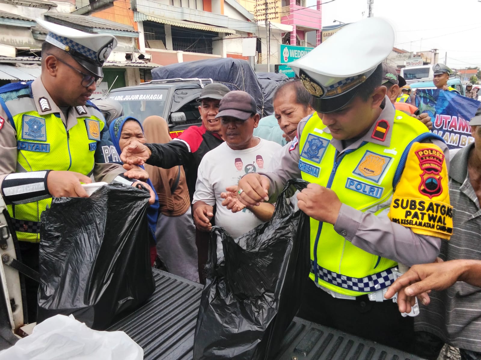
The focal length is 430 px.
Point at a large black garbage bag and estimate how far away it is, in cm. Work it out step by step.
Position in the image: (95, 256)
Endpoints: (75, 316), (118, 184)
Apparent size = sqrt((118 - 75)^2 + (316 - 184)^2) = 139 px
Physical size: about 43.8 cm
Depth = focal length * physical size / apparent size = 430 * 43.8 / 139 = 135.5 cm
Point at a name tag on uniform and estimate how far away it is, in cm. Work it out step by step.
Position in the image: (364, 188)
Endpoints: (346, 182), (382, 194)
Apparent size = sqrt((382 - 346)^2 + (194 - 182)^2) = 38 px
Physical size: about 11.0 cm
Depth = focal length * physical size / apparent size = 430 * 11.0 / 38 = 124.5 cm
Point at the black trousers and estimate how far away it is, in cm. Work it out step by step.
Position in the image: (359, 317)
Endpoints: (303, 300), (413, 334)
Apparent size = sqrt((413 - 303)^2 + (334 - 300)^2) = 115 px
Physical size: about 37.4 cm
Depth = focal length * physical size / apparent size = 430 * 37.4 / 115 = 139.8 cm
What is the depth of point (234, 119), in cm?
201.6
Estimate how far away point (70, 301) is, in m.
1.26
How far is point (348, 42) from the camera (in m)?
1.14
